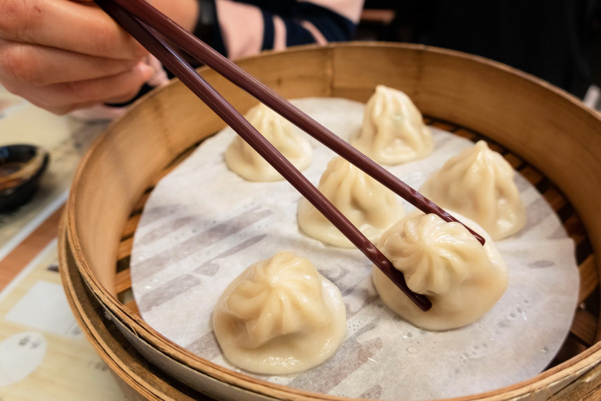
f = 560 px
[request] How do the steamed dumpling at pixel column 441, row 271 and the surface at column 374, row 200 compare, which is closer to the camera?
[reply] the steamed dumpling at pixel column 441, row 271
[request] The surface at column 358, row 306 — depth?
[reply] 226 mm
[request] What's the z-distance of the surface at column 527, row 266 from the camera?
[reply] 239 mm
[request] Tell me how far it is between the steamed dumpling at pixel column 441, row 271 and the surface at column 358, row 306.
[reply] 40 mm
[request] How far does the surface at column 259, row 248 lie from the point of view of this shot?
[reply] 255 mm
